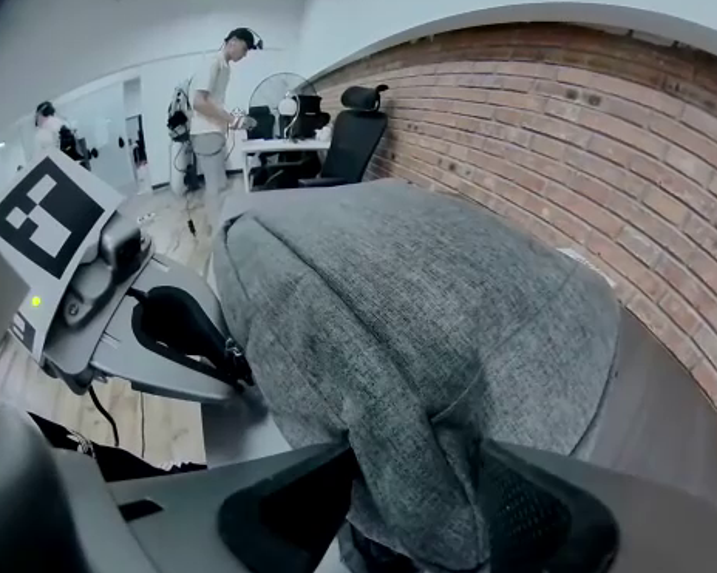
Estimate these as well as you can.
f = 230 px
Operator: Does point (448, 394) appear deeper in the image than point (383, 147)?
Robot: no
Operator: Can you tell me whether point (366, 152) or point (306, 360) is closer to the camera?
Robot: point (306, 360)
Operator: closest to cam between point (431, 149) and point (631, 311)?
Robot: point (631, 311)
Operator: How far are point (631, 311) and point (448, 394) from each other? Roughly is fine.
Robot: about 67 cm
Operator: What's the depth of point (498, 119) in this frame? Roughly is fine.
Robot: about 64 cm
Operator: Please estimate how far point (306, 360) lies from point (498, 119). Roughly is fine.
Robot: about 95 cm
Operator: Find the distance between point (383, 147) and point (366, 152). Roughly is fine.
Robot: about 22 cm
